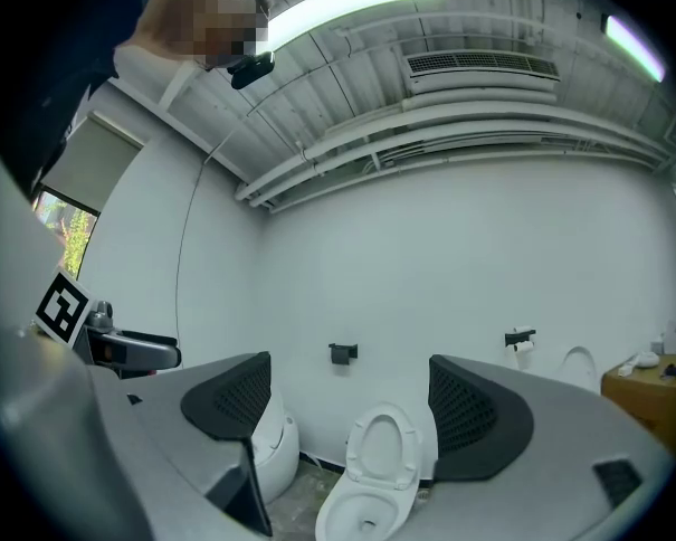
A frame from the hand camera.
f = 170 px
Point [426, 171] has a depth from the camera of 1.275 m.
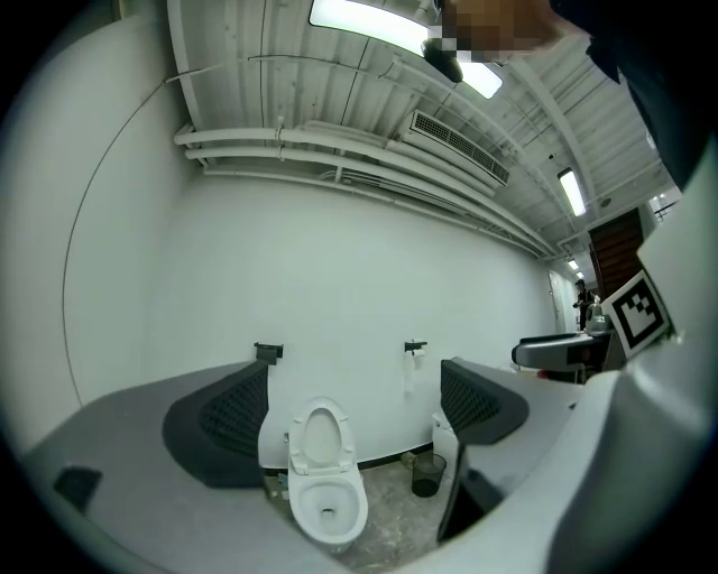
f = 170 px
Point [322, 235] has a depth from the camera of 1.385 m.
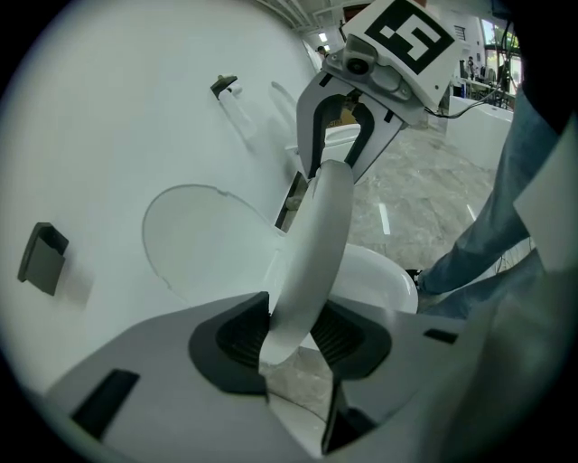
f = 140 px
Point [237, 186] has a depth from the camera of 0.764 m.
